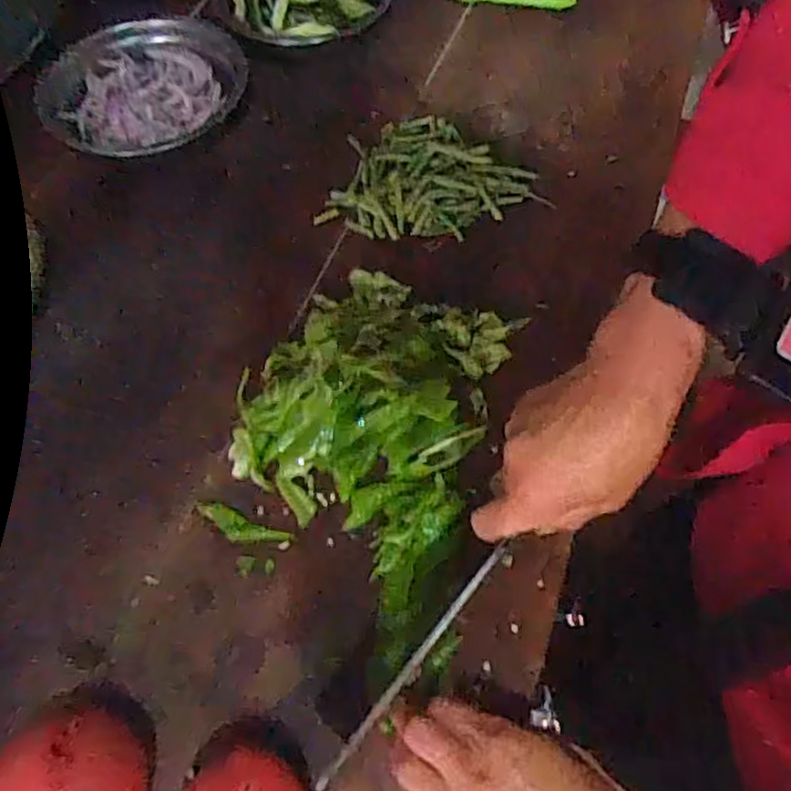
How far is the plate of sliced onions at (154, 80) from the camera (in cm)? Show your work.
Edge pixels: (40, 122), (246, 57)
True size ≈ 20.3 cm
Size in pixels = sqrt((246 - 40)^2 + (122 - 57)^2) = 216 px
Focal length ≈ 670 px
Distance from the camera = focal length * true size / size in pixels = 670 * 20.3 / 216 = 63.0 cm
